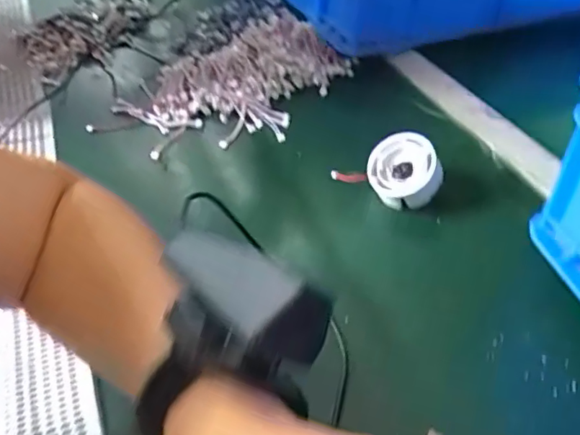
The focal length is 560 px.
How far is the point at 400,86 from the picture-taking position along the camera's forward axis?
1.917ft

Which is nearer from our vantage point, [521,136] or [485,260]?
[485,260]

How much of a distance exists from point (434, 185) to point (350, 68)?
0.743 feet

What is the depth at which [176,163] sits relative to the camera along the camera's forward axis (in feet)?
1.70

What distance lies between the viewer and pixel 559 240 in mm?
367

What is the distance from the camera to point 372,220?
446mm

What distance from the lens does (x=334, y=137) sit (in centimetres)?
53.6

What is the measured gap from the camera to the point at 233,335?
18.6 cm

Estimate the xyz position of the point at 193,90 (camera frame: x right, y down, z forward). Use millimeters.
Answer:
(-98, -129, 566)

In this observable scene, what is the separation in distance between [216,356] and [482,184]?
1.059 ft

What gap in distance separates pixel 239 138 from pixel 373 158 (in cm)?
14.1

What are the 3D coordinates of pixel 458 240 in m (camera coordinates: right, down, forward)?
(0.128, 0.017, 0.424)

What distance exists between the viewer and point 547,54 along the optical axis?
0.67 meters

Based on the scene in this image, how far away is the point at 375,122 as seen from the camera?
21.16 inches

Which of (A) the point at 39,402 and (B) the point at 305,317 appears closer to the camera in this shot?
(B) the point at 305,317

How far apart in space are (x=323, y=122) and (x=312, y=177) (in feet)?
0.31

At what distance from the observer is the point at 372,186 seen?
1.465 feet

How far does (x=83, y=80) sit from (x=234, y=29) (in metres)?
0.19

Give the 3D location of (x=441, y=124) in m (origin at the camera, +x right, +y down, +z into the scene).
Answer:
(0.143, -0.088, 0.528)

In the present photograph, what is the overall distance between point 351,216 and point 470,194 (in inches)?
3.77

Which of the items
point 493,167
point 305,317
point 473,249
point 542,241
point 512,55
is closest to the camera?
point 305,317

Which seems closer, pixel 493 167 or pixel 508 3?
pixel 493 167

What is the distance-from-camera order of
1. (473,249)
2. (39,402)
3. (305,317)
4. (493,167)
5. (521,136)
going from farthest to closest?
(521,136) > (493,167) > (473,249) > (39,402) > (305,317)
